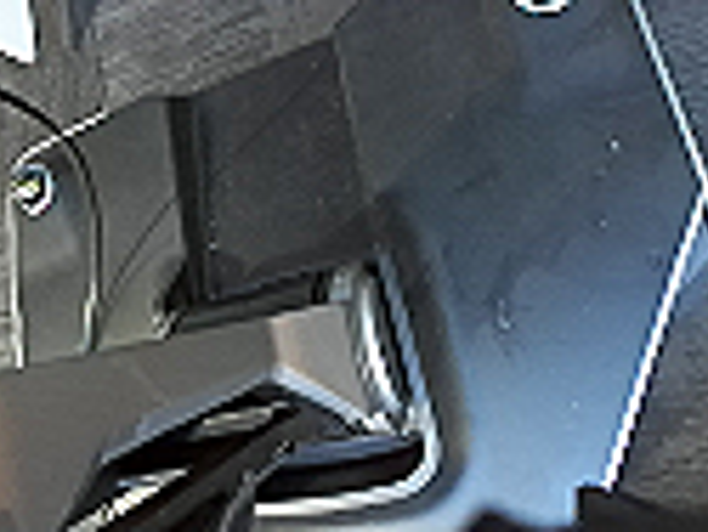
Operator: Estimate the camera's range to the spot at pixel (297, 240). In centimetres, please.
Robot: 47.2
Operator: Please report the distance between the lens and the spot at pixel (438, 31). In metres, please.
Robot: 0.431
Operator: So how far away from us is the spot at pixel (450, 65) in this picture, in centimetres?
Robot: 42.5
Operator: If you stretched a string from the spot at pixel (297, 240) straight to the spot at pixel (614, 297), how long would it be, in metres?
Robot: 0.269
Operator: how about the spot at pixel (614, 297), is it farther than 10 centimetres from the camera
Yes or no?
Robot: Yes
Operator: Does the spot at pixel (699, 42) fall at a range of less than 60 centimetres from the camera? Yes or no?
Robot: Yes
